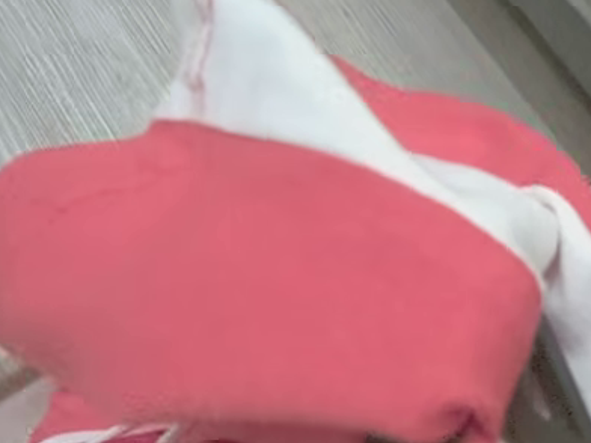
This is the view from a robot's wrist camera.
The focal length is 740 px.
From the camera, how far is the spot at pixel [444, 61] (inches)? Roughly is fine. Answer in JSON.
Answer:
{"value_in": 20}
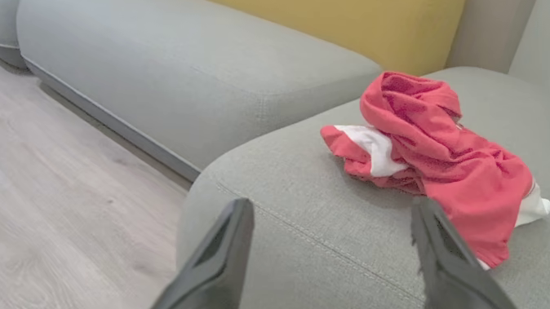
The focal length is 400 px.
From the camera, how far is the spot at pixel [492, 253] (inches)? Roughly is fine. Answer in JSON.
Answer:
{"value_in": 15}
